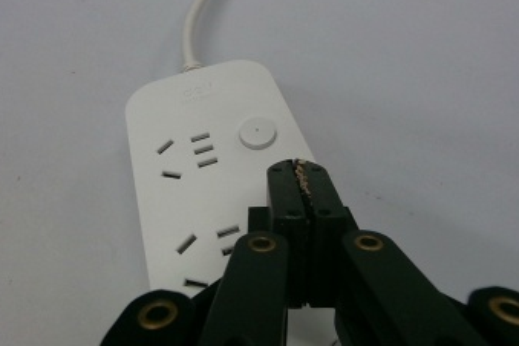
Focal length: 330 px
please estimate depth for the white power strip seen at [204, 179]
Roughly is fine.

Estimated at 5 inches.

What's the range from the camera to the round button seen at [257, 132]? Roughly is fine.

Somewhere near 5 inches.

